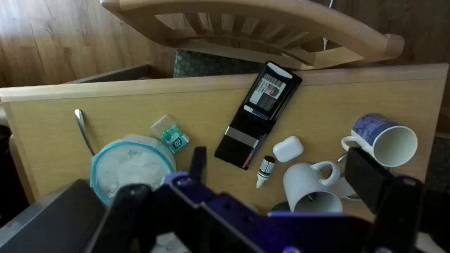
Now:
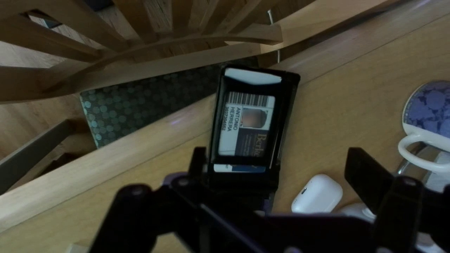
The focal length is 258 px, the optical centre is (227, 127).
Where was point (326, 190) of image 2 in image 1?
[294, 145]
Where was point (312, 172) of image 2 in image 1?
[291, 134]
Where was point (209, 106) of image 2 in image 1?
[253, 77]
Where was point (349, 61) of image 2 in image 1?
[332, 84]
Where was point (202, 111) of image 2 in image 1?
[249, 78]
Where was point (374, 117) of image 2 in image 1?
[336, 119]
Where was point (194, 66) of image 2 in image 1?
[250, 59]
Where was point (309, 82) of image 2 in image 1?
[306, 85]
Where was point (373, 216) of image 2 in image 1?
[312, 167]
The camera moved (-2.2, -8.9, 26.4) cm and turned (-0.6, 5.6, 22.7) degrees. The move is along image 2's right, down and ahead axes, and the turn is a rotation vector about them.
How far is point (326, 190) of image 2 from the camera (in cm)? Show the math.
In image 1: (294, 145)
Lens distortion: small
With the camera's turn undone = (294, 145) rotated by (0.6, -5.6, -22.7) degrees = (269, 120)
Shift in y = 120 - 190 = -70 px
Pixels from centre = 120 - 127 = -7 px
Depth = (focal length * move down - pixels from centre * move ahead) / shift = (258 * (-8.9) - (-7) * 26.4) / (-70) = (-2296.2 - (-184.8)) / (-70) = -2111.4 / (-70) = 30.2 cm
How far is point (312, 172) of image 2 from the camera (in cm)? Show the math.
In image 1: (291, 134)
Lens distortion: small
With the camera's turn undone = (291, 134) rotated by (0.6, -5.6, -22.7) degrees = (263, 111)
Shift in y = 111 - 172 = -61 px
Pixels from centre = 111 - 127 = -16 px
Depth = (focal length * move down - pixels from centre * move ahead) / shift = (258 * (-8.9) - (-16) * 26.4) / (-61) = (-2296.2 - (-422.4)) / (-61) = -1873.8 / (-61) = 30.7 cm
